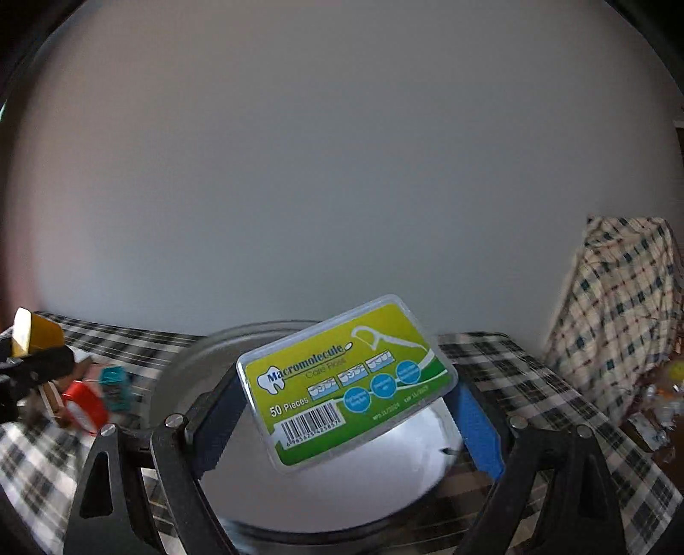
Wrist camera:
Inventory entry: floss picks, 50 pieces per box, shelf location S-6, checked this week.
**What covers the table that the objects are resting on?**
The table is covered with a black-and-white checkered cloth.

**how far away is the green dental floss pick box @ (346, 378) from the camera in this shot
Measure in inches. Number only.**
3.5

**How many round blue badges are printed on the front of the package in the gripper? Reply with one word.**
Three

**does the spot at pixel (293, 492) sit further than 3.4 in away from the lens**
Yes.

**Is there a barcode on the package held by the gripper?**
Yes, a barcode is printed on the package.

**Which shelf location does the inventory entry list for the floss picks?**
Shelf location S-6

